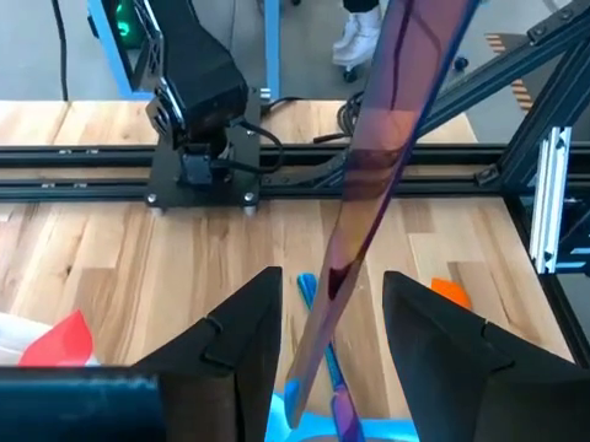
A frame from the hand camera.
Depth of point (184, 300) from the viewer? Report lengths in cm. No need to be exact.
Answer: 40 centimeters
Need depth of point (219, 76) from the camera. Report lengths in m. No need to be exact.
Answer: 0.36 meters
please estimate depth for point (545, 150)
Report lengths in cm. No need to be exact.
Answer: 41 centimeters
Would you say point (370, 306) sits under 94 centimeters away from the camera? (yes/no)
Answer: yes
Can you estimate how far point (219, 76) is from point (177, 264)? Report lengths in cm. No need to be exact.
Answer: 19 centimeters
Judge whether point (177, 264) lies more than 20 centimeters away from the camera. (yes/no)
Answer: yes
